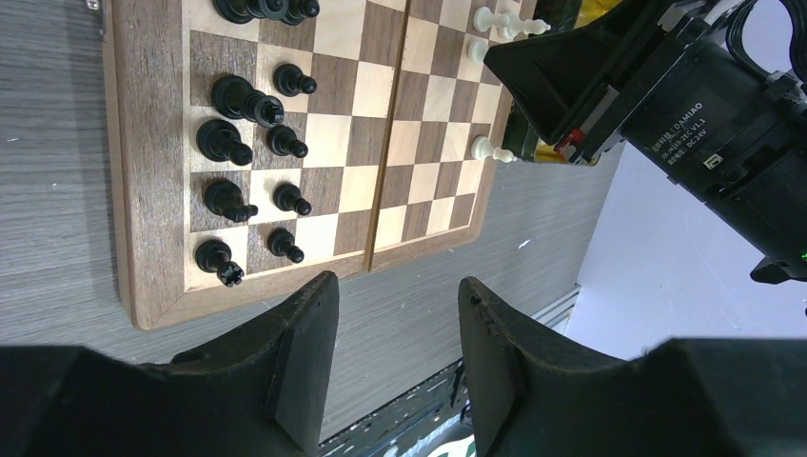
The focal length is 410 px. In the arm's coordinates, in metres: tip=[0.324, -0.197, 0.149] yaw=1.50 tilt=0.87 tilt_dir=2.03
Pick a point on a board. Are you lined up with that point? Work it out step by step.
Board: at (452, 100)
Where the gripper would land, going straight down: (252, 198)
Offset right in the image: about 0.158 m
Offset up in the image: about 0.032 m
Image right, in the arm's axes = (cos(yaw), sin(yaw)) = (cos(1.50), sin(1.50)) = (0.071, 0.997)
Image up, in the arm's axes = (-sin(yaw), cos(yaw)) = (-0.997, 0.071)
Move = offset right * image right + offset up * image up = 0.158 * (0.071, 0.997) + 0.032 * (-0.997, 0.071) = (-0.021, 0.160) m
New position = tip + move = (0.324, -0.197) + (-0.021, 0.160) = (0.303, -0.037) m
Length of the move = sqrt((-0.021)^2 + 0.160^2) = 0.161 m
Lined up (within 0.02 m)? 0.161 >= 0.02, so no
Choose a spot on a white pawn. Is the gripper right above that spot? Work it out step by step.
White pawn: at (482, 149)
Where the gripper would land, going straight down: (252, 198)
Offset right in the image: about 0.197 m
Offset up in the image: about -0.012 m (measured in the arm's xy plane; from this camera angle, the point appears above the landing spot)
Image right, in the arm's axes = (cos(yaw), sin(yaw)) = (cos(1.50), sin(1.50)) = (0.071, 0.997)
Image up, in the arm's axes = (-sin(yaw), cos(yaw)) = (-0.997, 0.071)
Move = offset right * image right + offset up * image up = 0.197 * (0.071, 0.997) + (-0.012) * (-0.997, 0.071) = (0.026, 0.196) m
New position = tip + move = (0.324, -0.197) + (0.026, 0.196) = (0.350, -0.001) m
Length of the move = sqrt(0.026^2 + 0.196^2) = 0.198 m
Lined up (within 0.02 m)? 0.198 >= 0.02, so no
